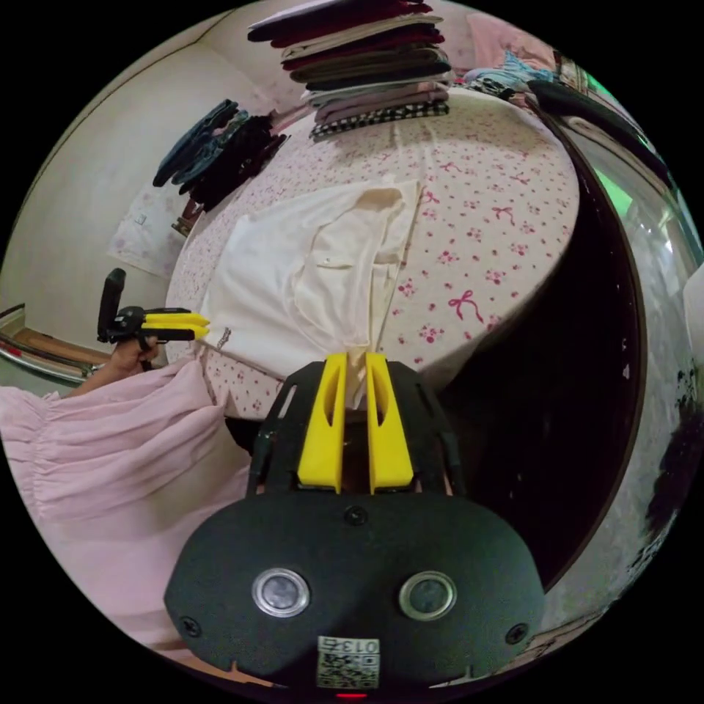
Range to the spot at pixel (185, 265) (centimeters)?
62.9 cm
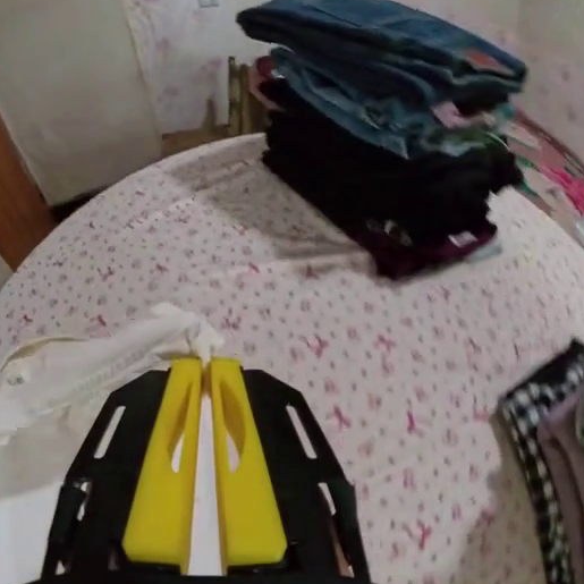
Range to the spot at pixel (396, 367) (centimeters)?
40.6 cm
